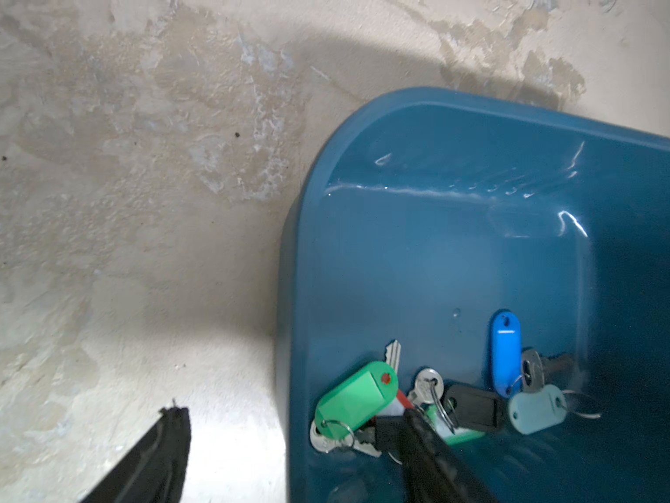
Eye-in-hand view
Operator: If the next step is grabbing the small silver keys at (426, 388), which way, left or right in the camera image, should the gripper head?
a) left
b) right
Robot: b
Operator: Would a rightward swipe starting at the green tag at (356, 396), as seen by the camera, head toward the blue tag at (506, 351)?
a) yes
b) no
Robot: a
